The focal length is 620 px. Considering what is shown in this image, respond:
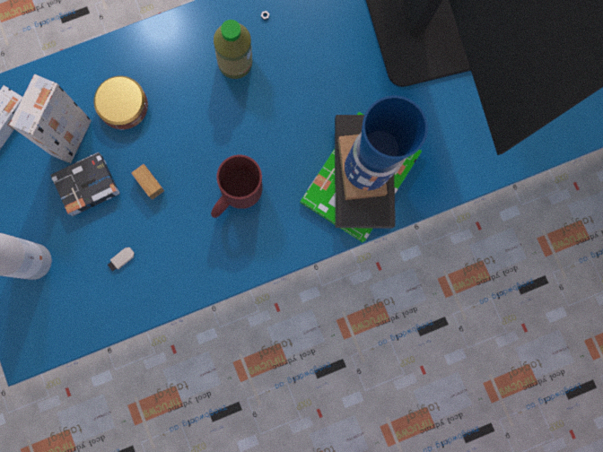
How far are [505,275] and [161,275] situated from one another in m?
1.114

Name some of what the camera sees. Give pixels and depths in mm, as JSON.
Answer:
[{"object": "bottle", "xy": [233, 49], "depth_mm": 967}, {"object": "plug", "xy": [121, 258], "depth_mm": 1006}, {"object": "can", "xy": [120, 102], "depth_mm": 1015}]

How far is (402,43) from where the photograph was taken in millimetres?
1081

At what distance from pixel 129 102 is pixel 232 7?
0.252 m

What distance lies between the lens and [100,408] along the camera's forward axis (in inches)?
65.90

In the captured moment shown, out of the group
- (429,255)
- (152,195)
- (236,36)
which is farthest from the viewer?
(429,255)

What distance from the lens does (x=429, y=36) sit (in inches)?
42.72

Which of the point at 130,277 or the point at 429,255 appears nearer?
the point at 130,277

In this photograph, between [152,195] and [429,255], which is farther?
[429,255]

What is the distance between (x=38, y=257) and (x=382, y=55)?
26.03 inches

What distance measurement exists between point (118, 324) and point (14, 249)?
0.706ft

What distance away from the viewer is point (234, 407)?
169.4cm

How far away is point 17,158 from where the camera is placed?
1.028m

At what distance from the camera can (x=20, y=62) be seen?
1.793 meters

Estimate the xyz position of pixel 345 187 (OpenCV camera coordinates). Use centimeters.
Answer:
(7.0, -6.0, 98.5)

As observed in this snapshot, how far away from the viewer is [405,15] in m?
1.082

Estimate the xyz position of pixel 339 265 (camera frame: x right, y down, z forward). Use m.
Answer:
(0.107, 0.110, 1.763)

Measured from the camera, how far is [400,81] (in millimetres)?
1071
